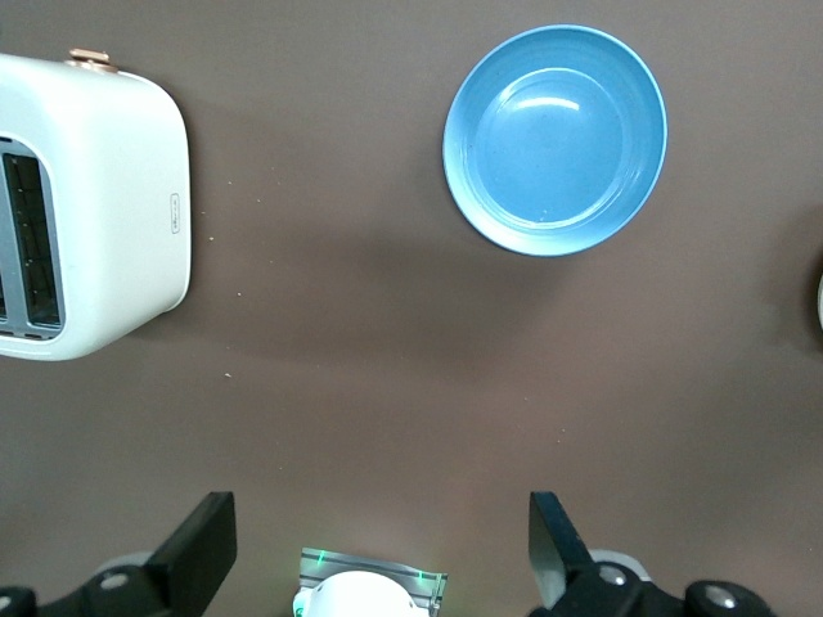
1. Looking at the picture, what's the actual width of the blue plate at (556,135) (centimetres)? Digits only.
19.6
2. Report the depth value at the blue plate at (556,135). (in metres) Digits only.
0.462
